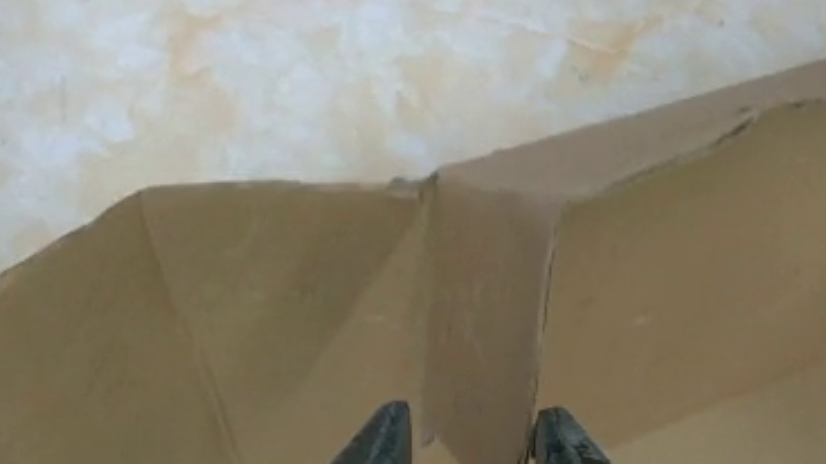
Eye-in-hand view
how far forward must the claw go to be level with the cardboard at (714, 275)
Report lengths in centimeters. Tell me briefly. 12.2 centimetres ahead.
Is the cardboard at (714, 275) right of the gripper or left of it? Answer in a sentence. That's right.
